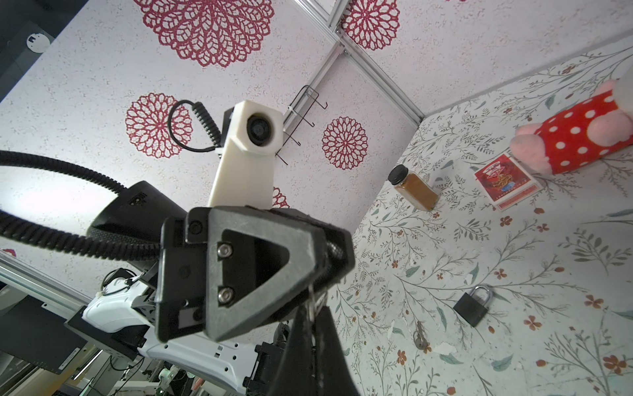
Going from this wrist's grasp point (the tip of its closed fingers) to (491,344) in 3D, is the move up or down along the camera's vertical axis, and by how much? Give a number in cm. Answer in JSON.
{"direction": "down", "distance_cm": 11.8}

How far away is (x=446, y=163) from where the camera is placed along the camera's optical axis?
519mm

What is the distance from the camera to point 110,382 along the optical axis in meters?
0.774

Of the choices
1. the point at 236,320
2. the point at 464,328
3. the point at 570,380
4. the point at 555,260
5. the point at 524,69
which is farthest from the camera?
the point at 524,69

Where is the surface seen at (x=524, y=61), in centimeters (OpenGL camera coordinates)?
(46.3, 27.0, -48.7)

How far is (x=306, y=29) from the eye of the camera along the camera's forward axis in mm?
713

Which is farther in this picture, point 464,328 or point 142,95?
point 142,95

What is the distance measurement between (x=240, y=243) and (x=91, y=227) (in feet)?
0.436

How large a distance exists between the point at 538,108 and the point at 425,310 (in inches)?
15.47

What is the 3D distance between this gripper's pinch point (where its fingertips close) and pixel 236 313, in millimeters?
37

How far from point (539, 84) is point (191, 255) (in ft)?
2.058

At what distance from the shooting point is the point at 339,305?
54.7 cm

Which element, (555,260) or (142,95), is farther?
(142,95)

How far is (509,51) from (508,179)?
13.26 inches

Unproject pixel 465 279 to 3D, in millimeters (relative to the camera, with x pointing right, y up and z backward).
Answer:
(225, -121, -330)

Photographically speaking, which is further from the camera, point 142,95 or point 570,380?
point 142,95

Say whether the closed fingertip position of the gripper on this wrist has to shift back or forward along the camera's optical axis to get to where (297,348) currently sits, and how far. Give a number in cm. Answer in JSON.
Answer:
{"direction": "back", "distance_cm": 2.6}

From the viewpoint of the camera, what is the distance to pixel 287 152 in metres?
0.715

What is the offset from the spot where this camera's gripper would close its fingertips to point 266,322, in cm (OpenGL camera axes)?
(-2.5, -1.4, -2.3)

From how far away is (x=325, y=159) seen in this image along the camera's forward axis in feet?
2.462

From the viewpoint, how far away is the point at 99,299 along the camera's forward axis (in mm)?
328

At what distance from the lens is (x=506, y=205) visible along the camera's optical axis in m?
0.335

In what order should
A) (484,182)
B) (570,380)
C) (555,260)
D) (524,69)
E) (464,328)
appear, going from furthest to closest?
(524,69) > (484,182) > (464,328) > (555,260) > (570,380)

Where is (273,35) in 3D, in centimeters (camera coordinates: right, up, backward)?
(-12.9, 46.0, -68.9)

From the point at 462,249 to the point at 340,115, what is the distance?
0.540 meters

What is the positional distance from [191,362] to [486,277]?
480mm

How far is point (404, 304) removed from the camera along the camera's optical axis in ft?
1.291
